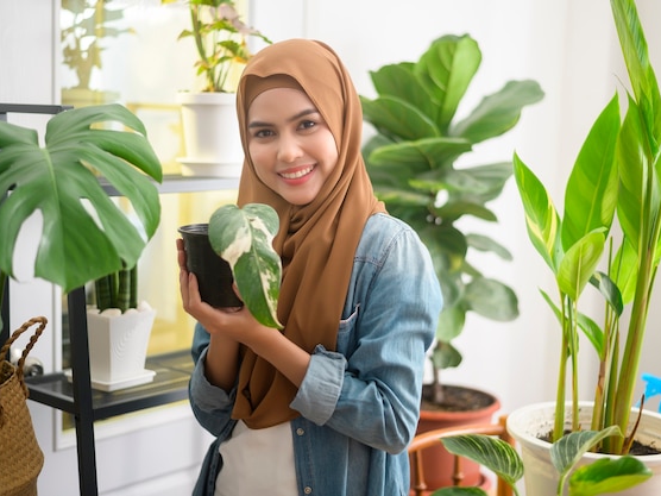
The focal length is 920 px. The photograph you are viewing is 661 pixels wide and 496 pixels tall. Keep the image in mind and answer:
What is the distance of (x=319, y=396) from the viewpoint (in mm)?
1244

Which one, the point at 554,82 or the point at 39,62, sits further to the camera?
the point at 554,82

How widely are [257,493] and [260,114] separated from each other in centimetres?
54

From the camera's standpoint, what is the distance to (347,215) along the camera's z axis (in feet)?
4.43

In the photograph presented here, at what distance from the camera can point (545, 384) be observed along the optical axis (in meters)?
3.01

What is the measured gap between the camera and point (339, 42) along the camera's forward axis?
7.67 feet

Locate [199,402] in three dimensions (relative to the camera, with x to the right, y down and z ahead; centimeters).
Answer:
(-20, 23, 139)

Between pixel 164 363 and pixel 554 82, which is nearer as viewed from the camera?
pixel 164 363

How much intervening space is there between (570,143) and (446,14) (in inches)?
23.3

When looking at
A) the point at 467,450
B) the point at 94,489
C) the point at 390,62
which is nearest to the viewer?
the point at 467,450

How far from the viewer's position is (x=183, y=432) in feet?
6.90

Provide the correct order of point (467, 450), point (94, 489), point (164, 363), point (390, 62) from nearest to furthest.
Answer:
point (467, 450) < point (94, 489) < point (164, 363) < point (390, 62)

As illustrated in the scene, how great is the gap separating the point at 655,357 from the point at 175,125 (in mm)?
1536

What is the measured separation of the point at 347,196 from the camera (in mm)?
1379

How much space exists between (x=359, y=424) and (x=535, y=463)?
0.38m

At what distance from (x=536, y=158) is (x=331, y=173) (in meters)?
1.65

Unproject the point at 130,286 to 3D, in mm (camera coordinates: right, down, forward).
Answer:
(-385, 73, 1770)

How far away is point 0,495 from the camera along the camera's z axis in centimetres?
128

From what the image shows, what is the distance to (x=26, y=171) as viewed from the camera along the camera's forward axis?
3.53 feet

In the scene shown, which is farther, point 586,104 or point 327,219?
point 586,104

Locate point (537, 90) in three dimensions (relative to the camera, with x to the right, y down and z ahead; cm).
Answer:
(50, -38, 224)

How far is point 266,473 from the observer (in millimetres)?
1322

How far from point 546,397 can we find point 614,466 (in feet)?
6.38
